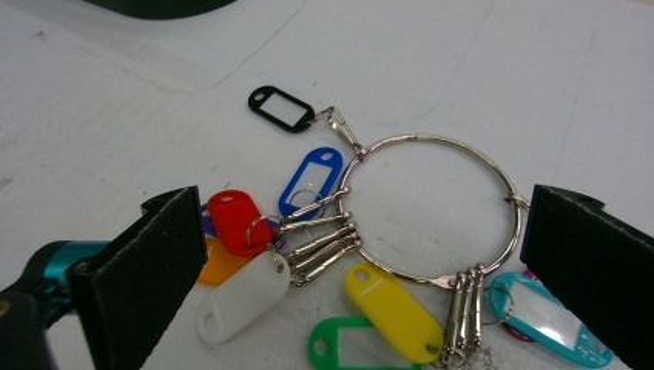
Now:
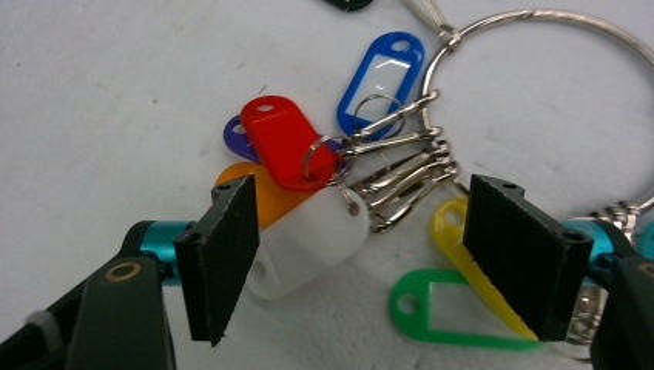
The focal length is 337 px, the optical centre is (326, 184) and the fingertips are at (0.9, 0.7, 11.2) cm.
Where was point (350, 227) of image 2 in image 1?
[277, 282]
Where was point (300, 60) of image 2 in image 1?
[255, 166]
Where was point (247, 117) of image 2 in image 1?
[212, 205]
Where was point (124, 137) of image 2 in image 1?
[116, 220]
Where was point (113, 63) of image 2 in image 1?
[117, 165]
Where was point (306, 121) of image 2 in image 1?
[255, 207]
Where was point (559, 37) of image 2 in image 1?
[437, 152]
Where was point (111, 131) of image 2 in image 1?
[107, 215]
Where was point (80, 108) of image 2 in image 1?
[86, 198]
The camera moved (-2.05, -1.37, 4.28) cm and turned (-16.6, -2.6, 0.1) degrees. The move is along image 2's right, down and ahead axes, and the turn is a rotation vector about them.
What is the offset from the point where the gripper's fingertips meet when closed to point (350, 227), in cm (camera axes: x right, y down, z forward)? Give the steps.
Match in image 1: (277, 282)
Lens distortion: small
Without the rotation = (277, 282) rotated by (16.6, 2.6, -0.1) degrees = (294, 182)
Parallax in x = 294 - 350 = -56 px
Pixels from centre = 294 - 326 = -32 px
Depth = (focal length * move right - pixels from centre * move ahead) / parallax = (337 * (-2.05) - (-32) * 4.28) / (-56) = (-690.85 - (-136.96)) / (-56) = -553.89 / (-56) = 9.9 cm
Right of the camera = (x - centre x) * depth / focal length = (350 - 326) * 9.9 / 337 = 0.7 cm
Down from the camera = (y - centre y) * depth / focal length = (227 - 184) * 9.9 / 337 = 1.3 cm
From the fingertips = (right, down, depth) - fingertips = (0.7, 1.3, 9.9) - (0.9, 0.7, 11.2) = (-0.2, 0.6, -1.3) cm
Between the fingers? yes
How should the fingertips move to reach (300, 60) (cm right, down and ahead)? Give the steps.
Match in image 1: (255, 166)
Lens distortion: small
Without the rotation = (255, 166) rotated by (16.6, 2.6, -0.1) degrees = (267, 64)
Parallax in x = 267 - 300 = -33 px
Pixels from centre = 267 - 326 = -59 px
Depth = (focal length * move right - pixels from centre * move ahead) / parallax = (337 * (-2.05) - (-59) * 4.28) / (-33) = (-690.85 - (-252.52)) / (-33) = -438.33 / (-33) = 13.3 cm
Right of the camera = (x - centre x) * depth / focal length = (300 - 326) * 13.3 / 337 = -1.0 cm
Down from the camera = (y - centre y) * depth / focal length = (60 - 184) * 13.3 / 337 = -4.9 cm
From the fingertips = (right, down, depth) - fingertips = (-1.0, -4.9, 13.3) - (0.9, 0.7, 11.2) = (-1.9, -5.6, 2.1) cm
Between the fingers? no
